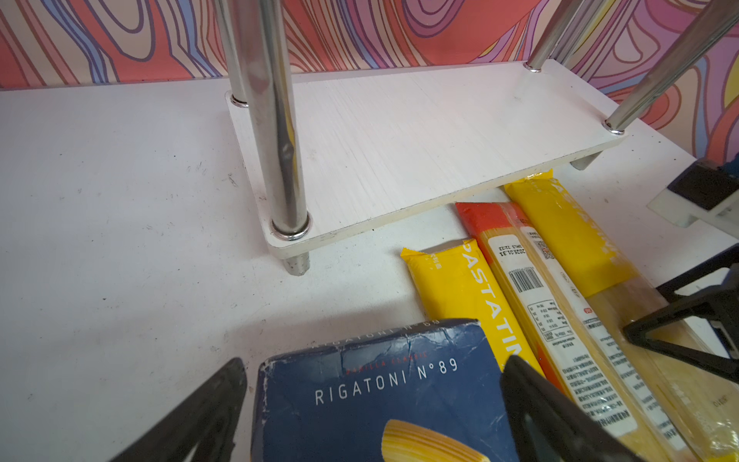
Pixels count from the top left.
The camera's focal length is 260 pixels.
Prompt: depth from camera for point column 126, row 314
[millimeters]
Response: 205 millimeters

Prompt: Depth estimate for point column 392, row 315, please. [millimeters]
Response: 239 millimeters

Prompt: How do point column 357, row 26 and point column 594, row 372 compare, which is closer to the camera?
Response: Point column 594, row 372

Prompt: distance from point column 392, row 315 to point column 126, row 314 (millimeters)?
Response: 218 millimeters

